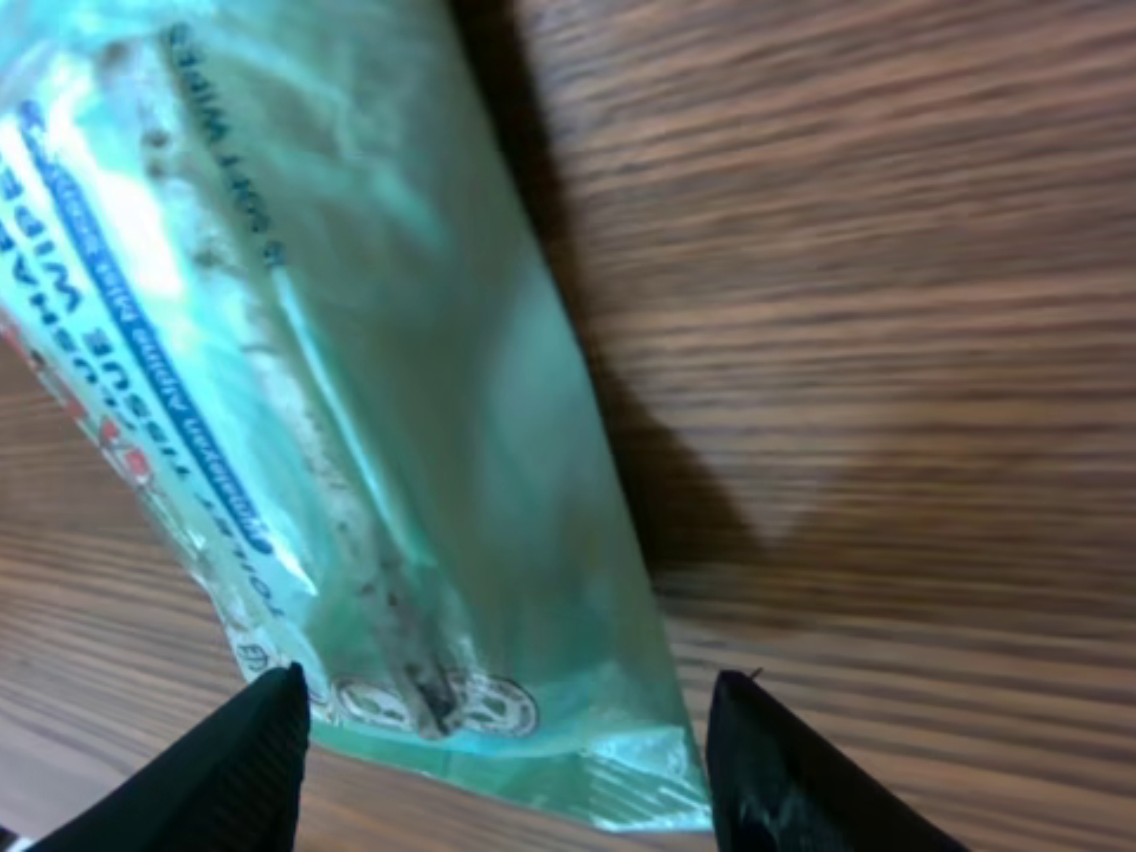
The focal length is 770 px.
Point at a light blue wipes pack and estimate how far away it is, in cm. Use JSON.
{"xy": [207, 173], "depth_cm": 6.7}
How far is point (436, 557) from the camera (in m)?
0.08
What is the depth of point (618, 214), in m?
0.08
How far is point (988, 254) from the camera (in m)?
0.07
